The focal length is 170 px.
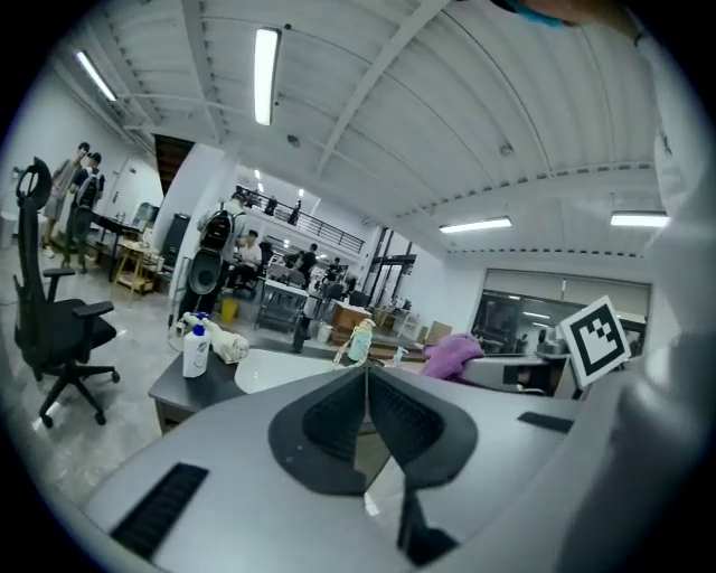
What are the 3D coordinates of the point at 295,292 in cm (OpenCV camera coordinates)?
(-100.5, 11.7, 255.3)

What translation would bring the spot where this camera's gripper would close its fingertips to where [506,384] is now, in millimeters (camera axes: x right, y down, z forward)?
(144, 50, 18)

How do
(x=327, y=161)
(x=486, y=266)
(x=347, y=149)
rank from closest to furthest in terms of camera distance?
1. (x=347, y=149)
2. (x=327, y=161)
3. (x=486, y=266)

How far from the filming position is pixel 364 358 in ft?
2.65

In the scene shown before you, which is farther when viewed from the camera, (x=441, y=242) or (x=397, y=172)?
(x=441, y=242)

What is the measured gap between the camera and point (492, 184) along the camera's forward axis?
1.59m

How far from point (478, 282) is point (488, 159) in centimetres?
286.4

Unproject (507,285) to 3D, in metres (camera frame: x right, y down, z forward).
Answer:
(3.185, 0.016, 2.993)

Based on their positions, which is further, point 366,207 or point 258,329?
point 366,207

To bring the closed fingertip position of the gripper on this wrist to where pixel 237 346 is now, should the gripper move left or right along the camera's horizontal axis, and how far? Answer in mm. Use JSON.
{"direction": "left", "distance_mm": 381}

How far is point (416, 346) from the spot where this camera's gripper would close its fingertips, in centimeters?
433.7

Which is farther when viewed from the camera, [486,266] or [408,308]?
[408,308]

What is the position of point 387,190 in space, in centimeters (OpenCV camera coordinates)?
(47.0, -161.7, 266.0)

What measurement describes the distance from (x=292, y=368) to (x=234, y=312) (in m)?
2.42

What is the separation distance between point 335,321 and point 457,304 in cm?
292.2

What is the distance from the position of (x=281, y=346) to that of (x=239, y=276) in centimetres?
286.3

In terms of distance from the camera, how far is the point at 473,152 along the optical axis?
4.333 ft

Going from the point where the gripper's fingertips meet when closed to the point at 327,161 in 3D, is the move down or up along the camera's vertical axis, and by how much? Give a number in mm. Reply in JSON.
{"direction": "up", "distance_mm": 1987}

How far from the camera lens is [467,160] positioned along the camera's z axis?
1.46m

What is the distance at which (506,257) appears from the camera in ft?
9.82

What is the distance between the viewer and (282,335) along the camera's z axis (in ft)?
8.24

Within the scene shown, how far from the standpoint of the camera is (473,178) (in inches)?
65.69

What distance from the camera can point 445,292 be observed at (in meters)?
4.09

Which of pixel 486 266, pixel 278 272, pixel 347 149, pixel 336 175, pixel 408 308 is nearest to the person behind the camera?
pixel 347 149

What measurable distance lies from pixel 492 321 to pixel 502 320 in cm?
22.7

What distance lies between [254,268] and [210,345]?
9.624 feet

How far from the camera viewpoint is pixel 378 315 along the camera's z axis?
4.97 meters
